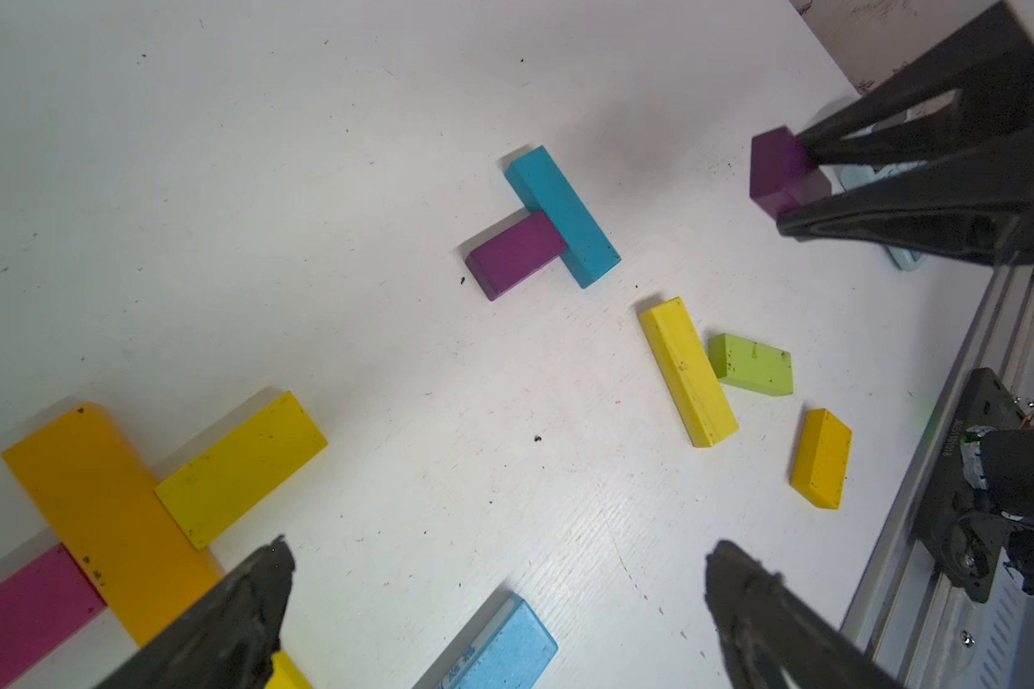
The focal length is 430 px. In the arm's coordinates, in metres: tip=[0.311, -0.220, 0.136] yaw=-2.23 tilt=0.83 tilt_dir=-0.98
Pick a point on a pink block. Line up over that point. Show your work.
Pink block: at (4, 651)
Spot straight below the gripper: (413, 512)
Error right in the image ≈ -0.140 m
Error up in the image ≈ -0.036 m
Image right, in the arm's axes = (cos(yaw), sin(yaw)) = (cos(-2.23), sin(-2.23)) = (-0.612, -0.790)
Image up, in the arm's axes = (-sin(yaw), cos(yaw)) = (0.790, -0.612)
Move = error right × image right + error up × image up = -0.140 × (-0.612, -0.790) + (-0.036) × (0.790, -0.612) = (0.057, 0.133) m
New position = tip + move = (0.311, -0.220) + (0.057, 0.133) = (0.368, -0.087) m
Distance to move = √(0.057² + 0.133²) = 0.145 m
Lined up before the move (within 0.02 m)? 0.145 ≥ 0.02, so no
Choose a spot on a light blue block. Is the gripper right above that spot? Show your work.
Light blue block: at (544, 190)
Spot straight below the gripper: (413, 512)
Error right in the image ≈ 0.071 m
Error up in the image ≈ 0.179 m
Image right, in the arm's axes = (cos(yaw), sin(yaw)) = (cos(-2.23), sin(-2.23)) = (-0.612, -0.790)
Image up, in the arm's axes = (-sin(yaw), cos(yaw)) = (0.790, -0.612)
Move = error right × image right + error up × image up = 0.071 × (-0.612, -0.790) + 0.179 × (0.790, -0.612) = (0.098, -0.166) m
New position = tip + move = (0.311, -0.220) + (0.098, -0.166) = (0.409, -0.386) m
Distance to move = √(0.098² + (-0.166)²) = 0.193 m
Lined up (within 0.02 m)? 0.193 ≥ 0.02, so no
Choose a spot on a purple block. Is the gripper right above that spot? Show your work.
Purple block: at (527, 245)
Spot straight below the gripper: (413, 512)
Error right in the image ≈ 0.058 m
Error up in the image ≈ 0.140 m
Image right, in the arm's axes = (cos(yaw), sin(yaw)) = (cos(-2.23), sin(-2.23)) = (-0.612, -0.790)
Image up, in the arm's axes = (-sin(yaw), cos(yaw)) = (0.790, -0.612)
Move = error right × image right + error up × image up = 0.058 × (-0.612, -0.790) + 0.140 × (0.790, -0.612) = (0.075, -0.132) m
New position = tip + move = (0.311, -0.220) + (0.075, -0.132) = (0.386, -0.352) m
Distance to move = √(0.075² + (-0.132)²) = 0.152 m
Lined up (within 0.02 m)? 0.152 ≥ 0.02, so no
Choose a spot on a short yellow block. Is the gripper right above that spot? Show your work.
Short yellow block: at (704, 409)
Spot straight below the gripper: (413, 512)
Error right in the image ≈ 0.180 m
Error up in the image ≈ 0.052 m
Image right, in the arm's axes = (cos(yaw), sin(yaw)) = (cos(-2.23), sin(-2.23)) = (-0.612, -0.790)
Image up, in the arm's axes = (-sin(yaw), cos(yaw)) = (0.790, -0.612)
Move = error right × image right + error up × image up = 0.180 × (-0.612, -0.790) + 0.052 × (0.790, -0.612) = (-0.069, -0.174) m
New position = tip + move = (0.311, -0.220) + (-0.069, -0.174) = (0.242, -0.394) m
Distance to move = √((-0.069)² + (-0.174)²) = 0.187 m
Lined up (within 0.02 m)? 0.187 ≥ 0.02, so no
